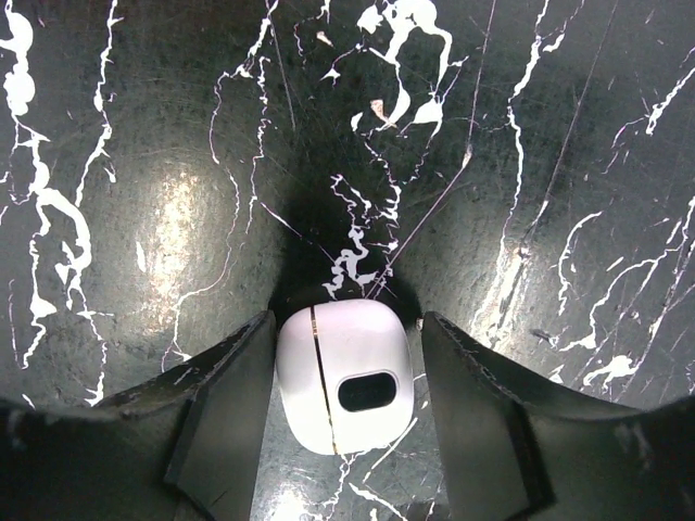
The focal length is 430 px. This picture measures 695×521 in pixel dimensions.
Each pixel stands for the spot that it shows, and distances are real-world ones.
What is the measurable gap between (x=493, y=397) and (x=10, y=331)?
0.161 meters

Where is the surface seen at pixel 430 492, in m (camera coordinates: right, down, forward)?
(0.033, 0.095, 0.176)

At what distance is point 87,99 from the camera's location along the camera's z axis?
13.1 centimetres

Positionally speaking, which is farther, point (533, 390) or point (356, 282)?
point (356, 282)

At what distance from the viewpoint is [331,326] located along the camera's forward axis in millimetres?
136

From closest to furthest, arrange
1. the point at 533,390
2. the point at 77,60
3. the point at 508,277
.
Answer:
the point at 533,390, the point at 77,60, the point at 508,277

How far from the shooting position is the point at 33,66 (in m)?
0.128

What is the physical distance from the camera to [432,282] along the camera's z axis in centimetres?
15.4

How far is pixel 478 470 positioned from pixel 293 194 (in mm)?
99

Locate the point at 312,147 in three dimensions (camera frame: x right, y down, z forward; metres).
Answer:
(-0.013, -0.039, 0.140)

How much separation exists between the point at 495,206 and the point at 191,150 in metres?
0.105

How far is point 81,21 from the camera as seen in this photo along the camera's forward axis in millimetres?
126

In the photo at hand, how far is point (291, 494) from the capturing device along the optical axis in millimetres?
172

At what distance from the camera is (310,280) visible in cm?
15.1

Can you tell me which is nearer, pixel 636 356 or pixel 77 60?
pixel 77 60

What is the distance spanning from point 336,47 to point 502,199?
75 millimetres

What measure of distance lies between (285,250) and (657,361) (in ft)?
0.507

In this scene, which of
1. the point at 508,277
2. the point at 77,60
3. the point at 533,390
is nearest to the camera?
the point at 533,390

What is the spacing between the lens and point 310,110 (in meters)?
0.137

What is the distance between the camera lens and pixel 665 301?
0.163m

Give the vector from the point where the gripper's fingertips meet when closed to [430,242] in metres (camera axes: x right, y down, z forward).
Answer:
(0.030, -0.027, 0.001)

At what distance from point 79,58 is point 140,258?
0.211ft

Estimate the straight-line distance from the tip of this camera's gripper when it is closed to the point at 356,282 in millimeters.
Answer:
14

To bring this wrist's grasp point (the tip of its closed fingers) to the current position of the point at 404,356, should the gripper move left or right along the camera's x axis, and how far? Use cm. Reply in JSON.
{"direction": "right", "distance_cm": 1.9}

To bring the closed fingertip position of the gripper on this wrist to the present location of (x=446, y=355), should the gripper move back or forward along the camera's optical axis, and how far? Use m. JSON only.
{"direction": "back", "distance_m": 0.040}

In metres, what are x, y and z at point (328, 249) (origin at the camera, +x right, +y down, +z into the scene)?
(-0.008, -0.006, 0.148)
